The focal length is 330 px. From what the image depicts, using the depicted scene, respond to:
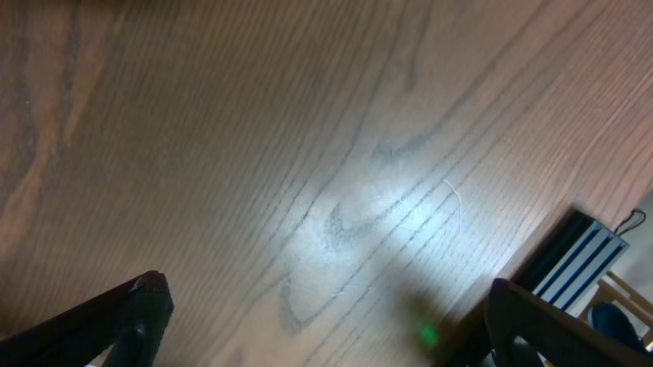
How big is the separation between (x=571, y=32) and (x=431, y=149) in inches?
5.27

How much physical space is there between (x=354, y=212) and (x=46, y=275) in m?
0.226

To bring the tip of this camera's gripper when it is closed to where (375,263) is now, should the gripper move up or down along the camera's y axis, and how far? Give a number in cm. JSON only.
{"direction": "down", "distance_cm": 3.4}

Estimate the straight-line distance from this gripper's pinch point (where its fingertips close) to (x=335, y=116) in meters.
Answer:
0.159

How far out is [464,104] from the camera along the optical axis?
0.247 metres

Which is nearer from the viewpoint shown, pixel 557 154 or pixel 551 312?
pixel 551 312

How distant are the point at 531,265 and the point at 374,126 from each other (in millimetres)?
215

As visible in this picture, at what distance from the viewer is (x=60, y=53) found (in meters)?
0.189

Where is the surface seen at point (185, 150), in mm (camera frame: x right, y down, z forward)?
(-92, -21, 220)

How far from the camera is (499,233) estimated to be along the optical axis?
0.968 ft

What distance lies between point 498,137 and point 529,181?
0.055 metres

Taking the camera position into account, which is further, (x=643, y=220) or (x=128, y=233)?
(x=643, y=220)

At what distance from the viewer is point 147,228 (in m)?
0.233

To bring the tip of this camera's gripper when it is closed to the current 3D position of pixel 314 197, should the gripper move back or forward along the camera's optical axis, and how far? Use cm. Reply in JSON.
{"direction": "forward", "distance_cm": 15.4}

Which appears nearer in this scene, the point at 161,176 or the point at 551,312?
the point at 551,312

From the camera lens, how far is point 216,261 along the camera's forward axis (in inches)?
9.91

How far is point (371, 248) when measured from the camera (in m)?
0.274

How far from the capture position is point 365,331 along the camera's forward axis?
0.998 ft

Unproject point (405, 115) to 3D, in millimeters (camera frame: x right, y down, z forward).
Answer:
(60, -48, 241)

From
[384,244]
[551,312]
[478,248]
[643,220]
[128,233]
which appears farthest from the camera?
[643,220]

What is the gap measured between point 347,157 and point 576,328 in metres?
0.188

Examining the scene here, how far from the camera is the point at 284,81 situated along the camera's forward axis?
0.713 ft

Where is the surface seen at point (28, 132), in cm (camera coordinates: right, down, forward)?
(-18.0, -3.1, 20.0)

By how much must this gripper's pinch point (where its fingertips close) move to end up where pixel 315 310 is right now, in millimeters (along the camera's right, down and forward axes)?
(-6, 76, 190)

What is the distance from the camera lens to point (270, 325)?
28.1 cm

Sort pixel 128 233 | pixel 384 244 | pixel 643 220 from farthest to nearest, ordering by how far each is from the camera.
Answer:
pixel 643 220 > pixel 384 244 > pixel 128 233

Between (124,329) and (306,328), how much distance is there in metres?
0.235
